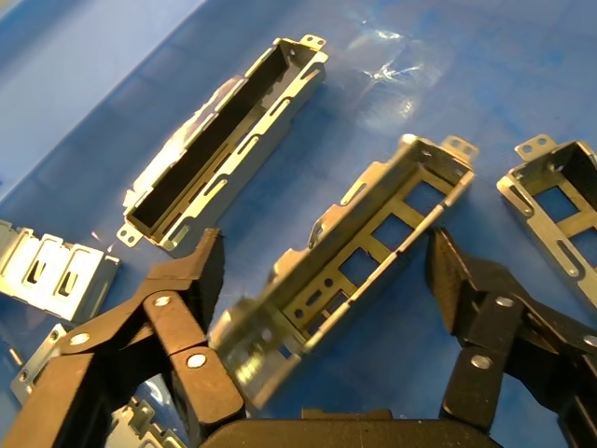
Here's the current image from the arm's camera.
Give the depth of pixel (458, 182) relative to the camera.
I'd say 173mm.

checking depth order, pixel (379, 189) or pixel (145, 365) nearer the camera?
Looks like pixel (145, 365).

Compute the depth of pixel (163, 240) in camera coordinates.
About 180mm.

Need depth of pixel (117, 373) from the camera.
Close to 100mm.

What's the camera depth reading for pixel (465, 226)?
It's 177mm away.

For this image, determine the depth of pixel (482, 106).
Maybe 199mm.

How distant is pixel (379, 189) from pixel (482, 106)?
My estimate is 75mm.

